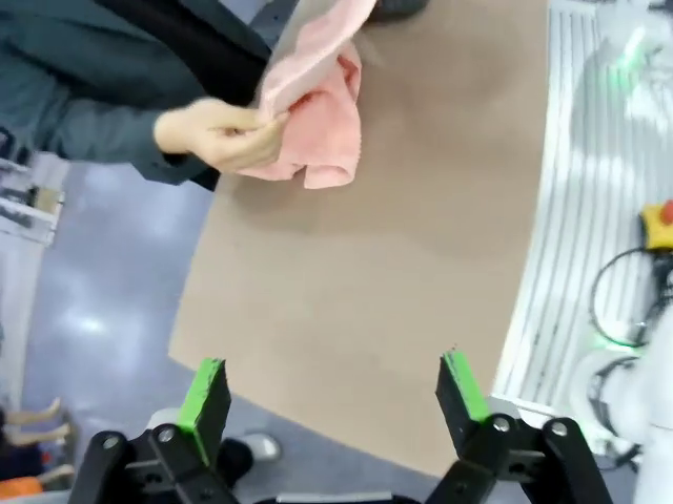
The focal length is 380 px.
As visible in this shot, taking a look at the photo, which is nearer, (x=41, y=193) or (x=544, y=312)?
(x=544, y=312)

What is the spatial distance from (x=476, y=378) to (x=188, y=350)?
1.751ft

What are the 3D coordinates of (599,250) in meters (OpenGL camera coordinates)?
(0.499, 0.014, -0.599)

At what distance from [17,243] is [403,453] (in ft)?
13.137

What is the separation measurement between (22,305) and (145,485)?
3.779 m

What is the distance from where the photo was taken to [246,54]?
2.352 feet

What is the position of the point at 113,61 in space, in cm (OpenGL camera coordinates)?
(-37.9, 33.6, -51.3)

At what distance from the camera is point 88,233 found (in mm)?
2329

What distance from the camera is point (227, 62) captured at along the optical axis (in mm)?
678

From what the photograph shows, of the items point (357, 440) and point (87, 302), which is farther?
point (87, 302)

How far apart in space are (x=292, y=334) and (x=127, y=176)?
2207mm

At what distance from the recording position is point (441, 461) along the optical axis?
49.6 cm

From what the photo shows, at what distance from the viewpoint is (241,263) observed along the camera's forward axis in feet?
2.284

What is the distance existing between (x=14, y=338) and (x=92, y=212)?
169.2cm

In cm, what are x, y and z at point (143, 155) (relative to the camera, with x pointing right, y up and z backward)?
(-26.0, 13.9, -46.1)

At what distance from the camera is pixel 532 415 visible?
0.585m

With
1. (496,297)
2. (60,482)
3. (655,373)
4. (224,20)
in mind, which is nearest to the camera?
(655,373)

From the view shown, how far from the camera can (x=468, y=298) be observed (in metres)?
0.537

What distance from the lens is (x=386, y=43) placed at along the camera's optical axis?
68.7cm

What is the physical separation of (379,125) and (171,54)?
1.333 feet

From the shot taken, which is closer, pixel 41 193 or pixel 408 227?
pixel 408 227

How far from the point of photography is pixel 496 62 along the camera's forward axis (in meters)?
0.594

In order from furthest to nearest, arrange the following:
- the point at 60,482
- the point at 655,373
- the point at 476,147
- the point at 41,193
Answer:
the point at 41,193
the point at 60,482
the point at 476,147
the point at 655,373
